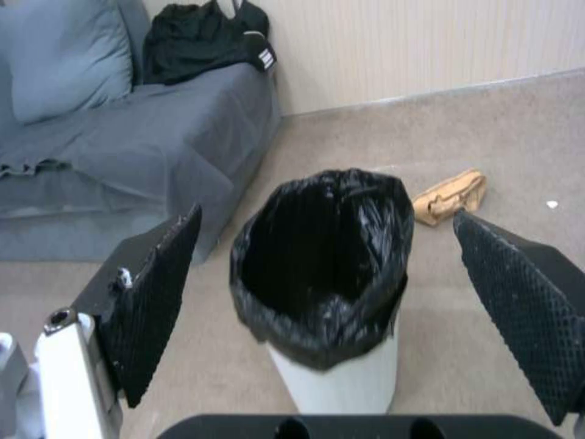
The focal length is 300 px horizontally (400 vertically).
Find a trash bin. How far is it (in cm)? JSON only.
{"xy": [329, 286], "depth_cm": 58.4}
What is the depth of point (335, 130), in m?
1.196
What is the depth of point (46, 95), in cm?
118.1
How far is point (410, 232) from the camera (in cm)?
36.0
